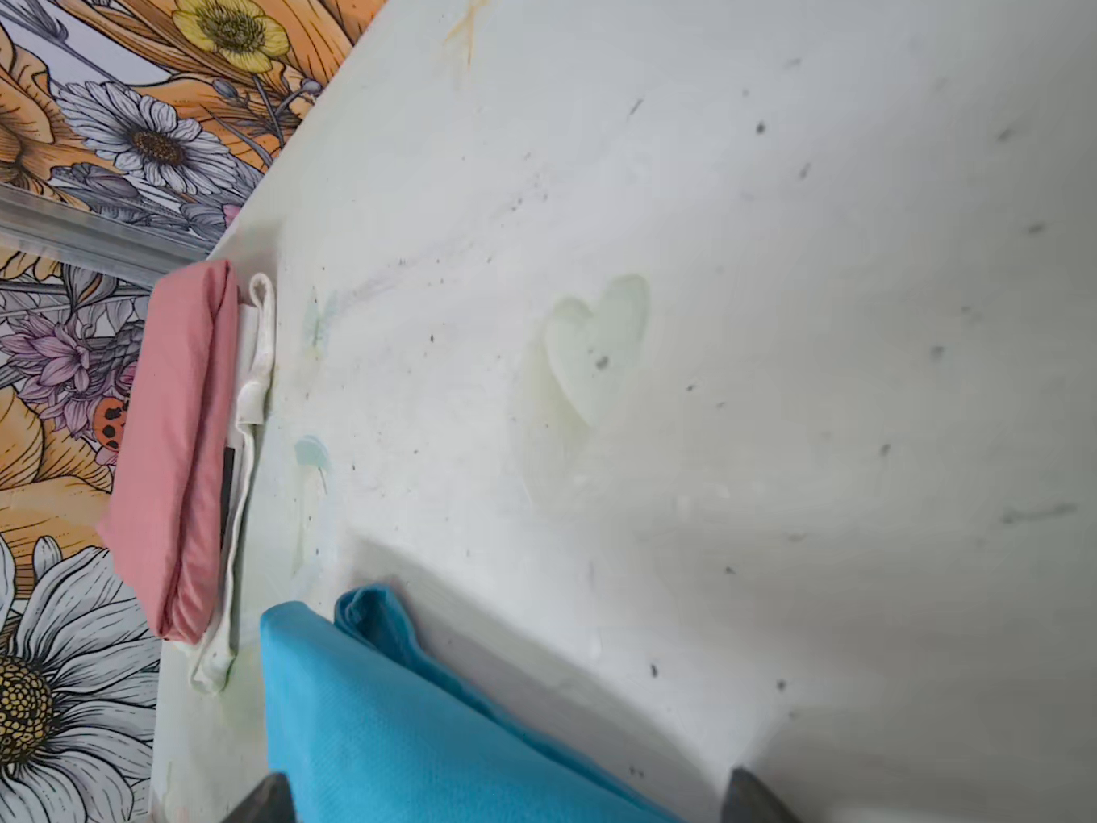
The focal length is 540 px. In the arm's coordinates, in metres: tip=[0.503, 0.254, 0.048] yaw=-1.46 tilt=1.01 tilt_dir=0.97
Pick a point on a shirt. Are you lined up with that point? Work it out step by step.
Shirt: pixel (460, 802)
Spot straight below the gripper: (643, 750)
Error right in the image ≈ -0.029 m
Error up in the image ≈ -0.012 m
Image right, in the arm's axes = (cos(yaw), sin(yaw)) = (cos(-1.46), sin(-1.46)) = (0.111, -0.994)
Image up, in the arm's axes = (-sin(yaw), cos(yaw)) = (0.994, 0.111)
Move = error right · image right + error up · image up = -0.029 · (0.111, -0.994) + (-0.012) · (0.994, 0.111) = (-0.015, 0.027) m
Goal = tip + move = (0.503, 0.254) + (-0.015, 0.027) = (0.488, 0.281) m
Distance to move = √((-0.015)² + 0.027²) = 0.031 m
Lined up (within 0.02 m)? 0.031 ≥ 0.02, so no
